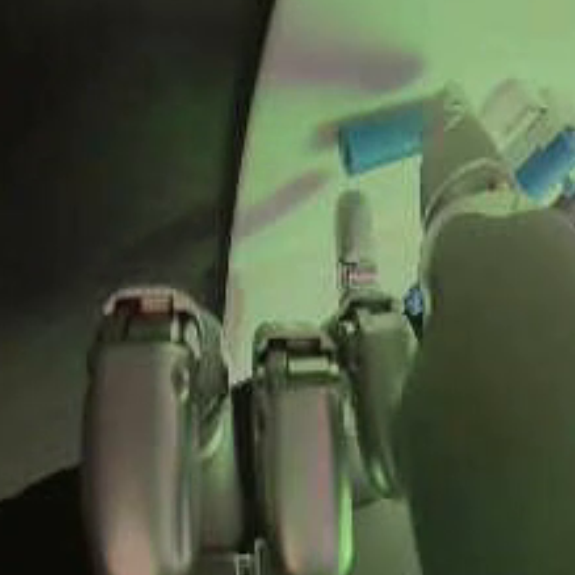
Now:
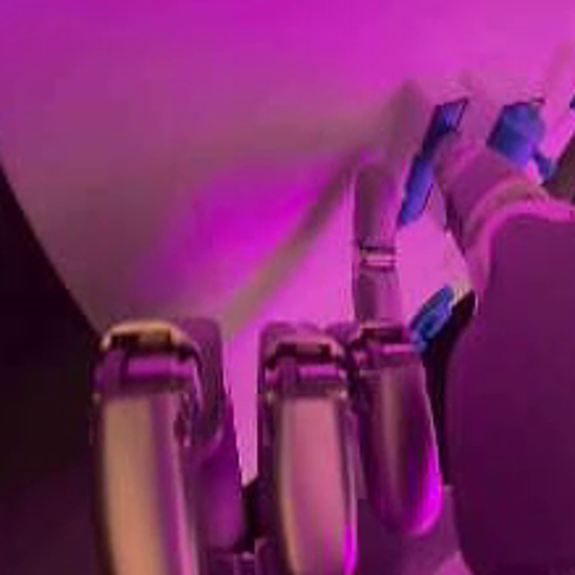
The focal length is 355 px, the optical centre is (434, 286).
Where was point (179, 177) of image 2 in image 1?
[362, 73]
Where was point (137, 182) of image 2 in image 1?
[338, 60]
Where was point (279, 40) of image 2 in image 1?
[463, 16]
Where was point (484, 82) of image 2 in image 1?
[554, 102]
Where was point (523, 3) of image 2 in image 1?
out of view
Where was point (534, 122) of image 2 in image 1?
out of view
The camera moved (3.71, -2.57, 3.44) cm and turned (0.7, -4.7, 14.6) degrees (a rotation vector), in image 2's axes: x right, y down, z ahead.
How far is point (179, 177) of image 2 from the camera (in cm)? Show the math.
In image 1: (362, 73)
Lens distortion: too large to triangulate
Depth by eye ≈ 7.5 cm
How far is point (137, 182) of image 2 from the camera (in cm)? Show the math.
In image 1: (338, 60)
Lens distortion: too large to triangulate
Depth by eye ≈ 6.6 cm
